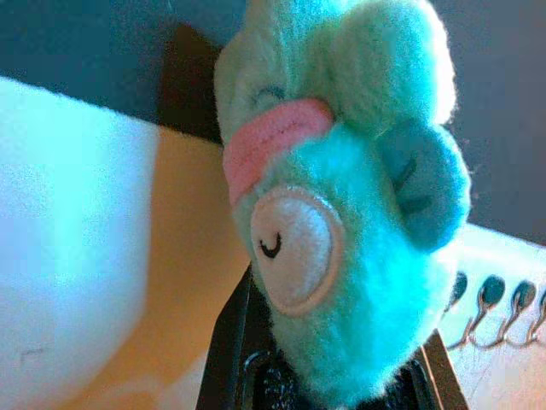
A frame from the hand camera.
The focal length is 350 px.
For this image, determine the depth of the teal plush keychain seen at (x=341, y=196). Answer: 0.056 metres
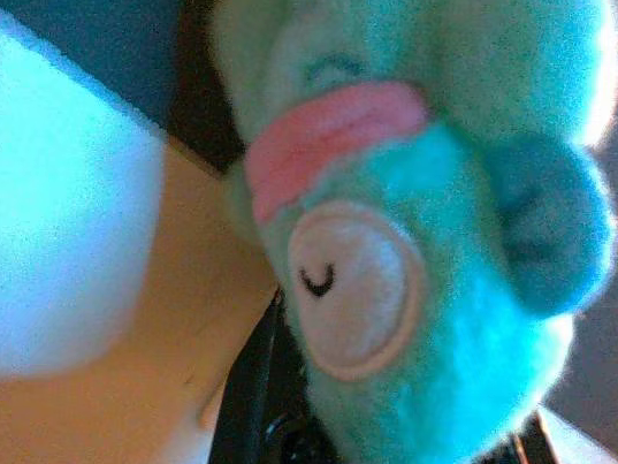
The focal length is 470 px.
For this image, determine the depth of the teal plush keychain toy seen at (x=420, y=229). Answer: 0.054 metres
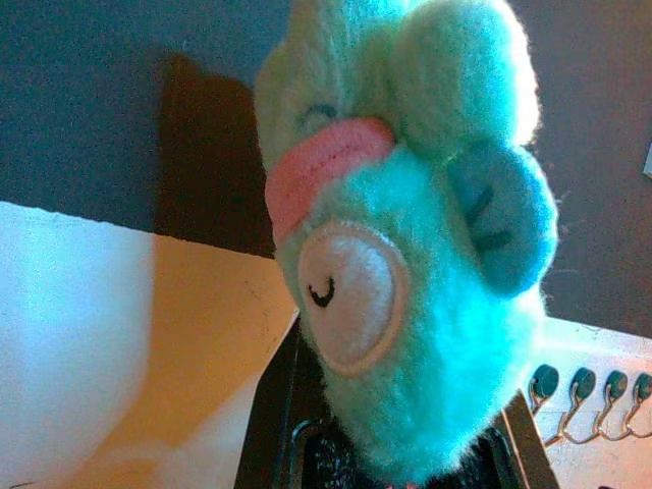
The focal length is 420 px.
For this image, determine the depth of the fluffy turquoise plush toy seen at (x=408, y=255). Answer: 0.056 metres
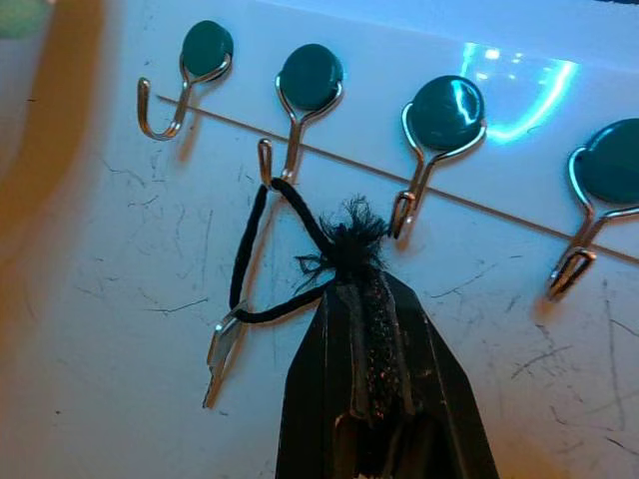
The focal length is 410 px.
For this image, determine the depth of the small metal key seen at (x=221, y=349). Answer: 0.136 metres
